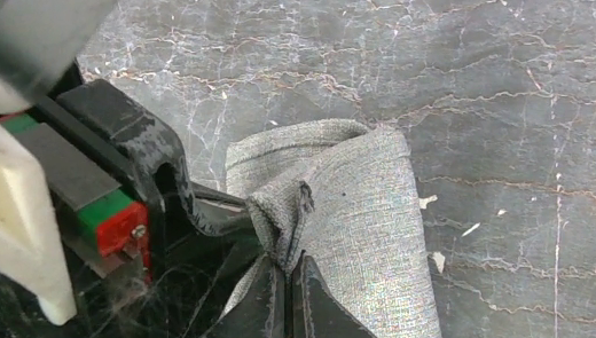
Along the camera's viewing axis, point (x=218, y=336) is 85mm out.
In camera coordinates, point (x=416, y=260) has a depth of 166mm.
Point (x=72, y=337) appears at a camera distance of 79mm.
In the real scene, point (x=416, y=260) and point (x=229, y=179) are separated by 75mm, point to point.
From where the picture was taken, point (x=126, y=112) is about 84mm away.
